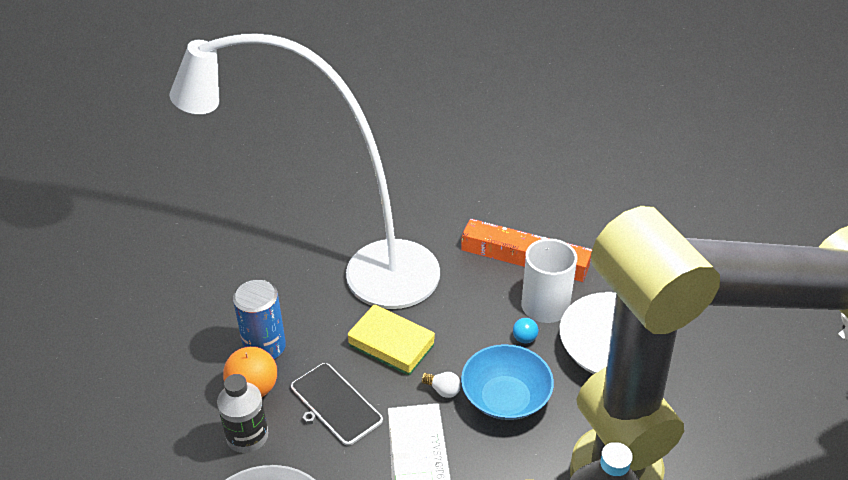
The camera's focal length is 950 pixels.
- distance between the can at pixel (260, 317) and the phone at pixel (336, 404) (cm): 17
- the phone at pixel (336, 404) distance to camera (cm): 140
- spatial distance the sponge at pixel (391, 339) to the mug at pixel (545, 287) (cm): 25
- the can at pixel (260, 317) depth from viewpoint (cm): 139
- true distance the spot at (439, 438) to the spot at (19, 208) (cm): 107
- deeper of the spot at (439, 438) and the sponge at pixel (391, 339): sponge at pixel (391, 339)
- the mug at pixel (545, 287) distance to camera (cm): 147
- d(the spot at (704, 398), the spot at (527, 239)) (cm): 39
